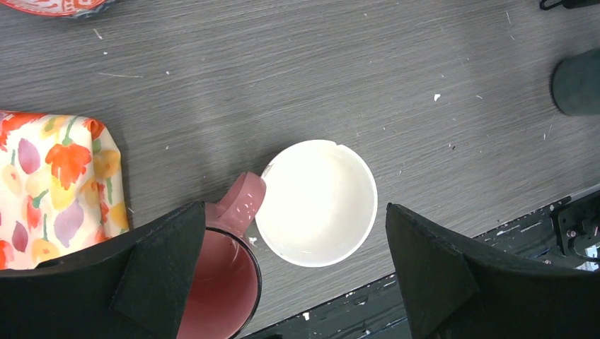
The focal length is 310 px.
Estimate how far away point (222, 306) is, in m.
0.236
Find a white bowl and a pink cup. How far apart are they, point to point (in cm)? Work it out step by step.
White bowl: pixel (315, 215), depth: about 32.4 cm
Pink cup: pixel (223, 296), depth: about 24.8 cm
Gap in the image plane: about 9.7 cm
Depth gap = 32.4 - 24.8 = 7.6 cm
Straight-line distance = sqrt(gap in the image plane^2 + depth gap^2) = sqrt(9.7^2 + 7.6^2) = 12.3 cm
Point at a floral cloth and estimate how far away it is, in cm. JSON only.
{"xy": [63, 213], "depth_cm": 23.8}
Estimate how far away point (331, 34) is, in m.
0.334
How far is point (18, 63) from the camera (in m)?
0.264
